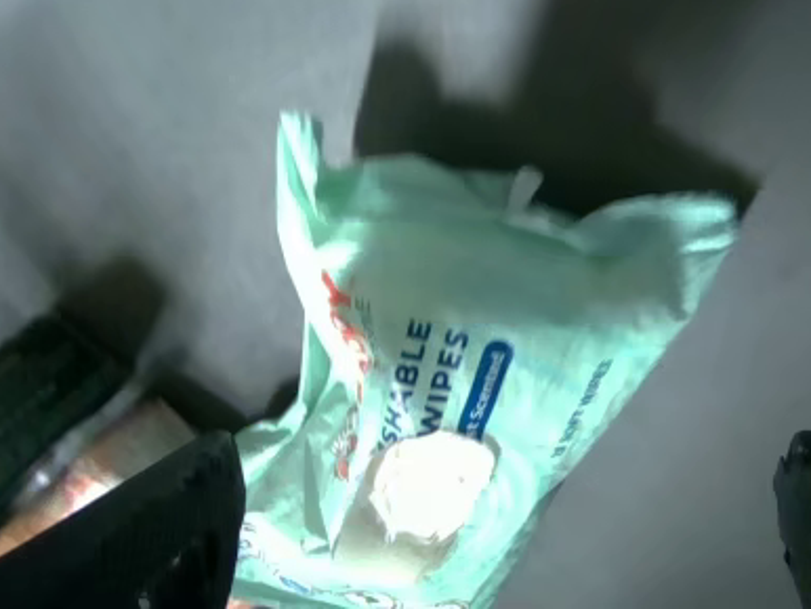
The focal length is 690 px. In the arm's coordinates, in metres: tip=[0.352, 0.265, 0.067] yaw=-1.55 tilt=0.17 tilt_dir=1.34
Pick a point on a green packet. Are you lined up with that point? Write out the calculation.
Green packet: pixel (463, 337)
Going straight down, the gripper lands at: (508, 423)
Gap right in the image ≈ -0.007 m
Gap up in the image ≈ 0.016 m
Image right, in the arm's axes = (cos(yaw), sin(yaw)) = (cos(-1.55), sin(-1.55)) = (0.021, -1.000)
Image up, in the arm's axes = (-sin(yaw), cos(yaw)) = (1.000, 0.021)
Move = gap right · image right + gap up · image up = -0.007 · (0.021, -1.000) + 0.016 · (1.000, 0.021) = (0.016, 0.007) m
Target = tip + move = (0.352, 0.265) + (0.016, 0.007) = (0.368, 0.272) m
Distance to move = √(0.016² + 0.007²) = 0.017 m
Lined up (within 0.02 m)? 0.017 < 0.02, so yes
